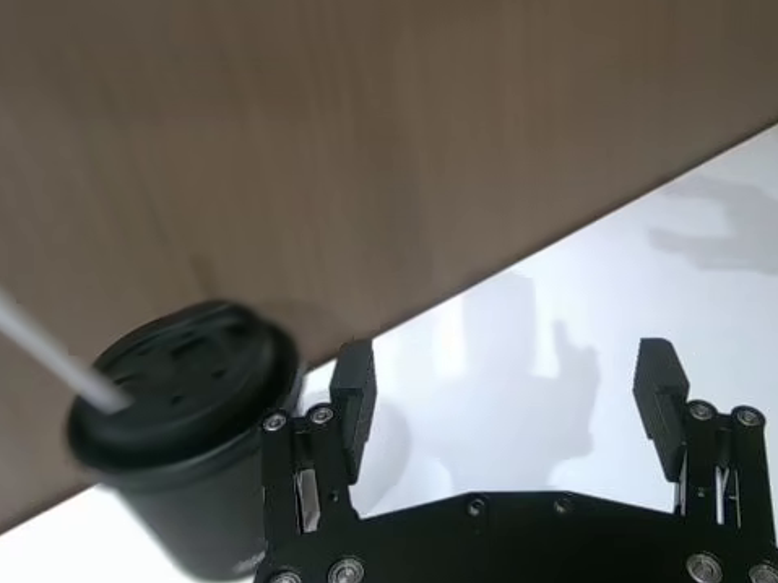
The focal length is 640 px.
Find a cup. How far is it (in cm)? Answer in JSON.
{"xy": [194, 460], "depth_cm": 22.1}
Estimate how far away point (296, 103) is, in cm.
33.5
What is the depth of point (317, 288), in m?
0.39
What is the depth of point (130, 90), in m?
0.28
